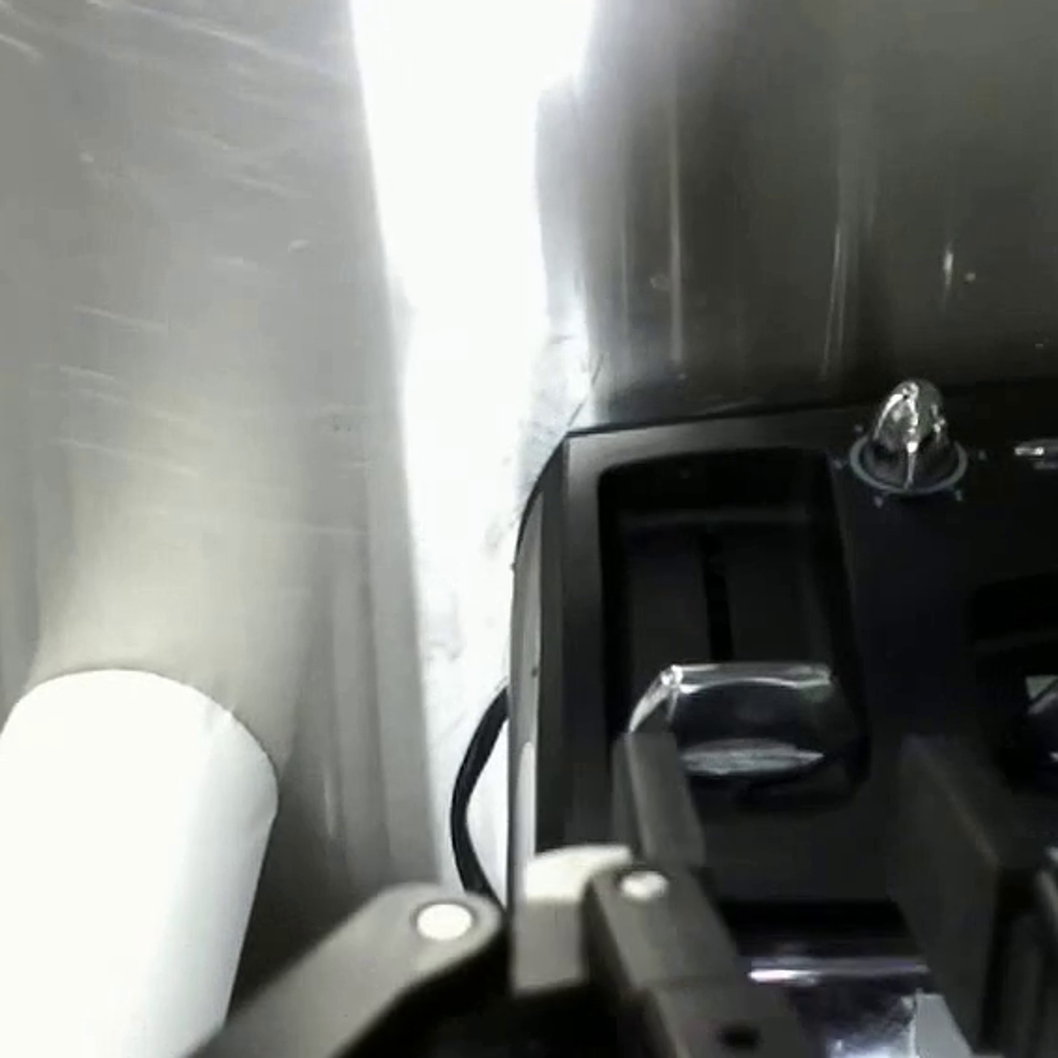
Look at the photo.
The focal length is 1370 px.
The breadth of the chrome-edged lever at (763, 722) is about 0.024 m.
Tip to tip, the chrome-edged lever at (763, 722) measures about 0.047 m.
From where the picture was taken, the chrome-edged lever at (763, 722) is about 0.279 m away.
